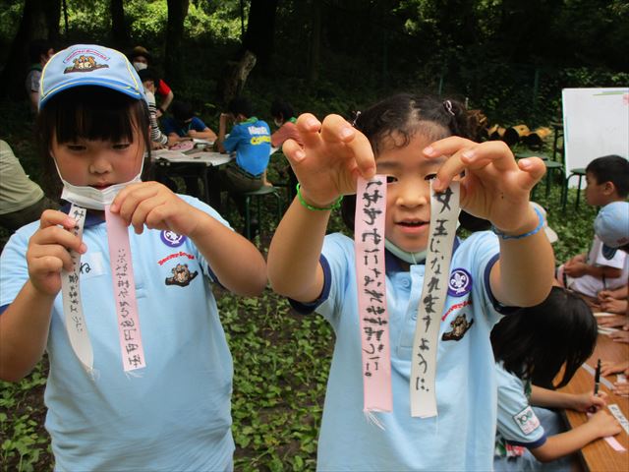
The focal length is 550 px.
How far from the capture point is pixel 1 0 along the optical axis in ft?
54.2

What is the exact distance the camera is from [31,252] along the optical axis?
1041 millimetres

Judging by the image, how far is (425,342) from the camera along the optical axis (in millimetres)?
954

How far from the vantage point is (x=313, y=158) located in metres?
0.93

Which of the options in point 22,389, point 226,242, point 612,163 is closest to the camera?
point 226,242

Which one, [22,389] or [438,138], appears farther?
[22,389]

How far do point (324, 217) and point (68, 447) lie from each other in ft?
2.83

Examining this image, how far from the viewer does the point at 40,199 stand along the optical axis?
187 inches

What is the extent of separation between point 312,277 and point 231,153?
510cm

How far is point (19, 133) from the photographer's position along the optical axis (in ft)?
30.3

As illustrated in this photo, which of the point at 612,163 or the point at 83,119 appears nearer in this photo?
the point at 83,119

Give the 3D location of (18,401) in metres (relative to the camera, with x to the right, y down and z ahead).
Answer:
(-1.82, 1.01, 3.37)

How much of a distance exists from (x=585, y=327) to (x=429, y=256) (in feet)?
4.81

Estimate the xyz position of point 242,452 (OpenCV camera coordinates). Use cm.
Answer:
(-39, 117, 298)

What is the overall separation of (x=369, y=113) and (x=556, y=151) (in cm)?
1012

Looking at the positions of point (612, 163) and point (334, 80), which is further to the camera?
point (334, 80)

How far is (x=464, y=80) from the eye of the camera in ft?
48.4

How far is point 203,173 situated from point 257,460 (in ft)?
11.7

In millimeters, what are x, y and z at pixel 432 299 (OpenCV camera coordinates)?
(203, 108, 940)

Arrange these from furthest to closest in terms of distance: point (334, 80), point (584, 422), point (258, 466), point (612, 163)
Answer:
point (334, 80), point (612, 163), point (258, 466), point (584, 422)

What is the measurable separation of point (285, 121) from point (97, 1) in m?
18.9

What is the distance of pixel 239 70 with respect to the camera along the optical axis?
11.3 meters

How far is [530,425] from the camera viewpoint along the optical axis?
1994 mm
